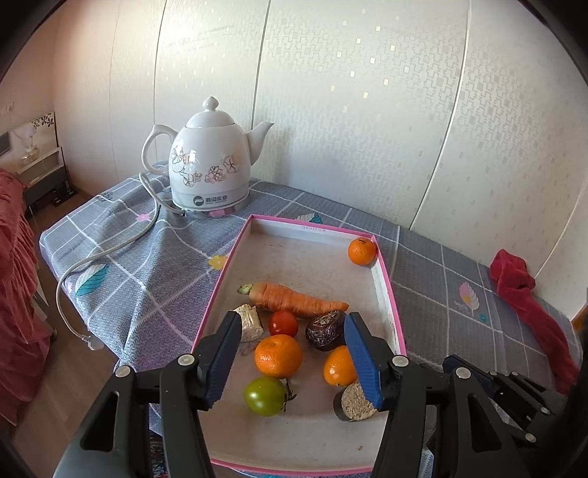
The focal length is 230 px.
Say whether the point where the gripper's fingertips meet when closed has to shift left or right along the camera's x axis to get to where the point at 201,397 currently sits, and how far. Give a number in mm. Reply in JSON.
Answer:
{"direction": "left", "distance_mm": 29}

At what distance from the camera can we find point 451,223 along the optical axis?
374 mm

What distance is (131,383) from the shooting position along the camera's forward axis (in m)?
0.055

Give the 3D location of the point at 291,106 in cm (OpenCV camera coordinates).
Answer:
(-0.2, -30.1, 38.0)

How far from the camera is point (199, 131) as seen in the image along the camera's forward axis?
287mm

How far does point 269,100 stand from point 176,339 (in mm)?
455

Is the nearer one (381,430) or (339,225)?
(381,430)

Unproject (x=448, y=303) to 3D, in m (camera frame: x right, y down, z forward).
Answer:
(0.234, 0.070, 0.275)

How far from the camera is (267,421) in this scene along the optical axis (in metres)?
0.147

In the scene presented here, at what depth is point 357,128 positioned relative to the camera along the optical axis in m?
0.360

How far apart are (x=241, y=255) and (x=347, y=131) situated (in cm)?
30.0

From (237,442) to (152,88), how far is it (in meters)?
0.836

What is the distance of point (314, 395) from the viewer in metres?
0.170

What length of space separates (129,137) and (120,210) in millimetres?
550

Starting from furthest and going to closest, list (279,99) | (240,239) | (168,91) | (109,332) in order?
(168,91) > (279,99) > (240,239) > (109,332)

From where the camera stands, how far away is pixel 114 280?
227 millimetres

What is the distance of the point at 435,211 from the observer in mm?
380

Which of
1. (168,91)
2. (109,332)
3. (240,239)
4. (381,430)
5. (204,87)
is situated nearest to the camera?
(381,430)

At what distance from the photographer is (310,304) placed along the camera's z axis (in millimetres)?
221

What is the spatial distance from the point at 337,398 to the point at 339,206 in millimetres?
360

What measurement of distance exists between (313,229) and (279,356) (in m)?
0.203

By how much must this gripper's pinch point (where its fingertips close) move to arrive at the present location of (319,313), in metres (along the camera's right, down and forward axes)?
(0.027, 0.022, 0.087)

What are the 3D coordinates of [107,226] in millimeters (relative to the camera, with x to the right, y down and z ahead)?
(-318, -52, 289)

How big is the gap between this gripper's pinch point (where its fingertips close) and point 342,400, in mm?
87

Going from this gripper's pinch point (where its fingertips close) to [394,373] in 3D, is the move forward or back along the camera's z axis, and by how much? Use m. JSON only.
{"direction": "back", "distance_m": 0.063}

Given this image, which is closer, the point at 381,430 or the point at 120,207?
the point at 381,430

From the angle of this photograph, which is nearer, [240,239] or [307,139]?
[240,239]
